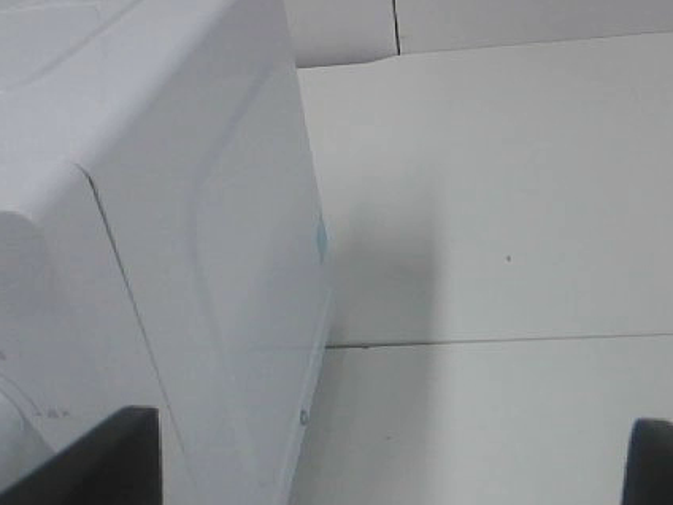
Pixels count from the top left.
farther from viewpoint the spot at pixel x=438, y=454 vs the spot at pixel x=627, y=294 = spot at pixel x=627, y=294
the spot at pixel x=34, y=27 distance to camera (cm) = 36
sensor-to-spot at pixel x=183, y=493 distance (cm) = 29
3D dist the spot at pixel x=534, y=235 to the spot at pixel x=34, y=27 (cm) = 39
deeper object, the spot at pixel x=443, y=223 vs the spot at pixel x=75, y=145 = spot at pixel x=443, y=223
